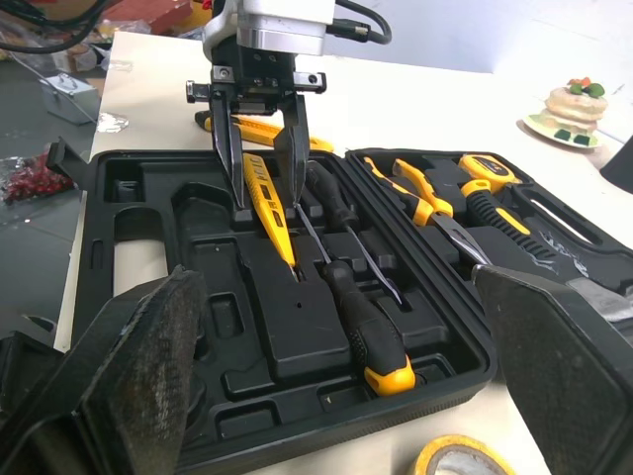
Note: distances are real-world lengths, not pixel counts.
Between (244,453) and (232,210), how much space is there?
162 mm

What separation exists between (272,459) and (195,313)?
9.0cm

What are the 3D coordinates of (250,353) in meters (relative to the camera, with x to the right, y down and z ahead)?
(-0.031, 0.057, 0.190)

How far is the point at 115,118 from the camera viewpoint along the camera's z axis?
1.250 feet

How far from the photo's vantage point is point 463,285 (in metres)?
0.228

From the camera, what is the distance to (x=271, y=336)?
0.187 m

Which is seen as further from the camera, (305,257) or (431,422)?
(305,257)

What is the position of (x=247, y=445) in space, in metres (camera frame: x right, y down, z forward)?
(-0.024, 0.076, 0.140)

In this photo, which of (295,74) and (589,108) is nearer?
(295,74)

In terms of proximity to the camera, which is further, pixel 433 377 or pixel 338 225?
pixel 338 225

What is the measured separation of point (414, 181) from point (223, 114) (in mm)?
175

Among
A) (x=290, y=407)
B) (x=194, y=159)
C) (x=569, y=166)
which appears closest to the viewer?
(x=290, y=407)

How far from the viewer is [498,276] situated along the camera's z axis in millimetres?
88

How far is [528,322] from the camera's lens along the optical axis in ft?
0.248

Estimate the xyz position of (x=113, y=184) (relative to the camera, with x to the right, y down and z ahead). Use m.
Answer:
(-0.140, -0.037, 0.272)

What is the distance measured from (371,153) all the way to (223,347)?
232 millimetres

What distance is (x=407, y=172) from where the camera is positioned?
1.148 ft

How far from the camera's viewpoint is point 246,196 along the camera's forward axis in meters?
0.269

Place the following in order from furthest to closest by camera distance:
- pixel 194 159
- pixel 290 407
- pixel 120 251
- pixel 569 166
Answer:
pixel 569 166, pixel 194 159, pixel 120 251, pixel 290 407

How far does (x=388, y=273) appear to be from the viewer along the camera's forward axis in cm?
24.8

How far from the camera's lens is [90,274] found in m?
0.188

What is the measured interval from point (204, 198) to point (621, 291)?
302 mm

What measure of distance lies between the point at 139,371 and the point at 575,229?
14.76 inches
